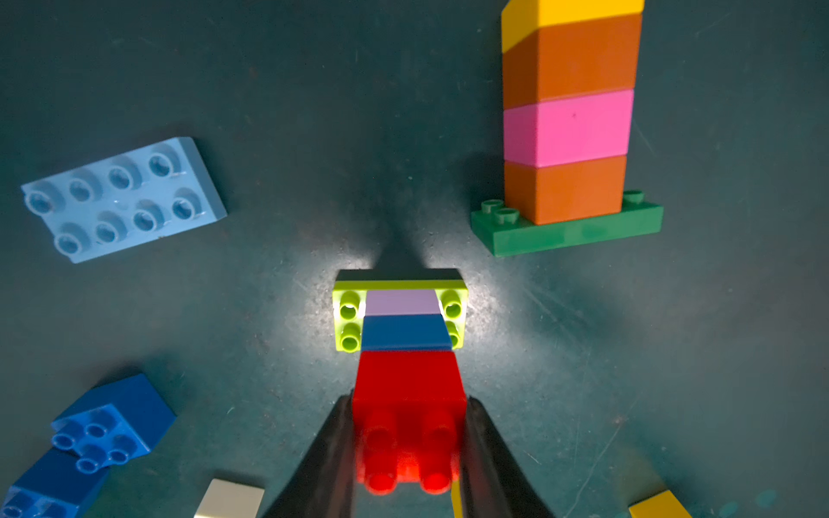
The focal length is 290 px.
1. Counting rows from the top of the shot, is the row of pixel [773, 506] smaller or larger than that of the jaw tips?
Larger.
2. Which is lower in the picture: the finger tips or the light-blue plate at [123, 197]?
The finger tips.
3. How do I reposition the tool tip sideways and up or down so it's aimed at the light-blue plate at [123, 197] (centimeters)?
left: 11.1, then up: 5.5
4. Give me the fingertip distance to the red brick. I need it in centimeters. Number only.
2.5
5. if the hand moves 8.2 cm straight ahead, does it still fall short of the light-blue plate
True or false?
False.
